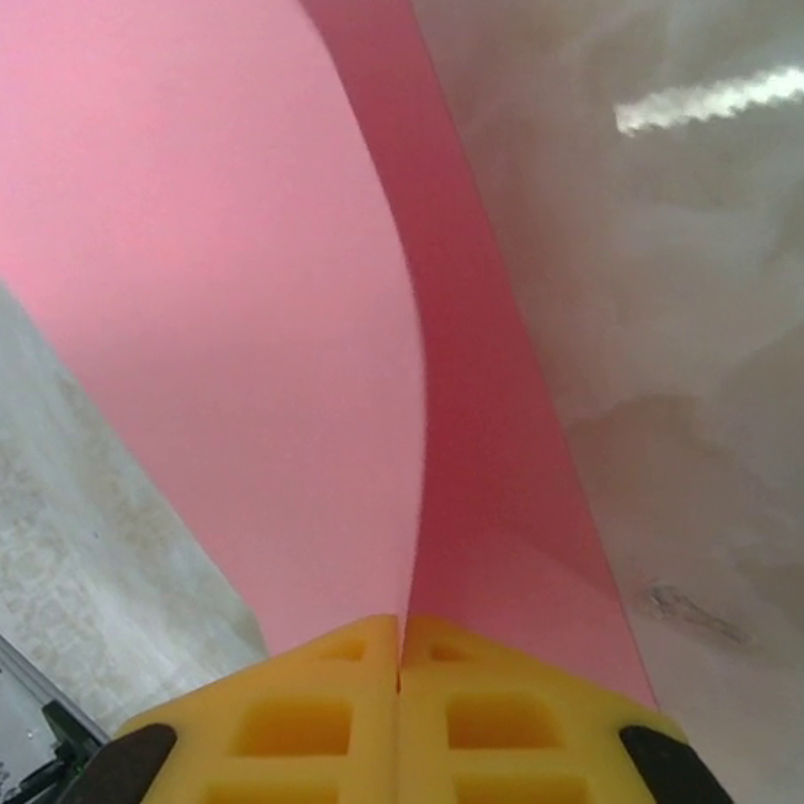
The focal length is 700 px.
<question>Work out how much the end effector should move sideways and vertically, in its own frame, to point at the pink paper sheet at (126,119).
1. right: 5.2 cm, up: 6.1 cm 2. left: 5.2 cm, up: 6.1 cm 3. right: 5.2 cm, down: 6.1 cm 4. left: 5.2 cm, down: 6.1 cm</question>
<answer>2</answer>
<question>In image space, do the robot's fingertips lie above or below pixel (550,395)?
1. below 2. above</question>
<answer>1</answer>
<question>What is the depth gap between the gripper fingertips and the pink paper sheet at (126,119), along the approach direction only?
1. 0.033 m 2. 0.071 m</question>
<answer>2</answer>
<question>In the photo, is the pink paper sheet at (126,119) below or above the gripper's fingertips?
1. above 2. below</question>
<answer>1</answer>
